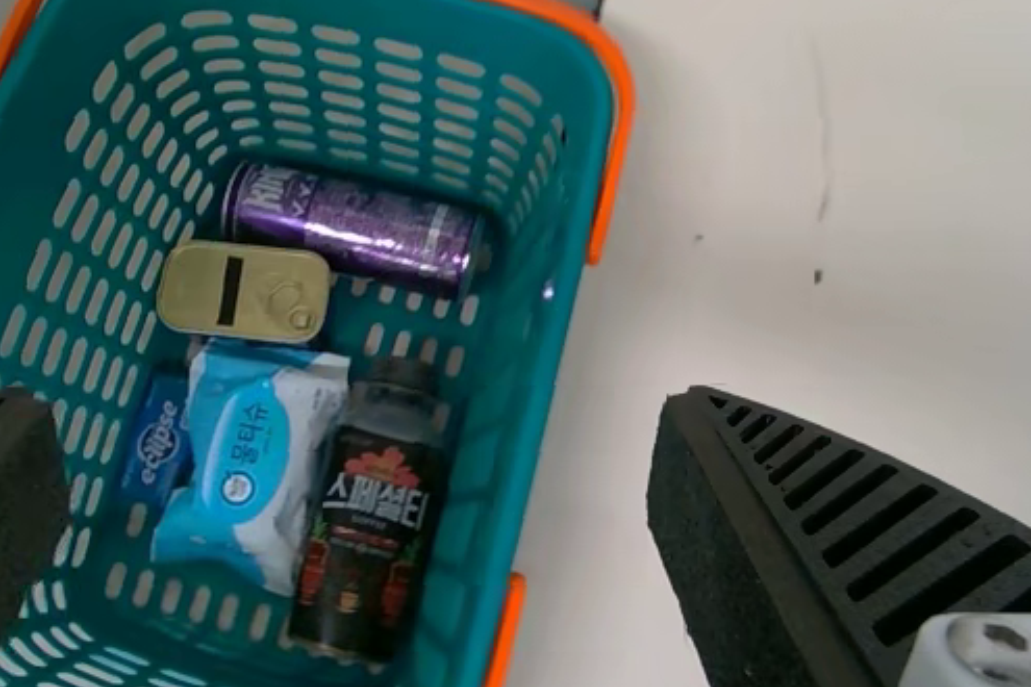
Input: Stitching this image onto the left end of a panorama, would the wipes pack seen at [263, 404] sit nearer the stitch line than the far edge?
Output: no
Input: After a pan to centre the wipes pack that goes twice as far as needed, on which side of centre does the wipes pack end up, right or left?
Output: right
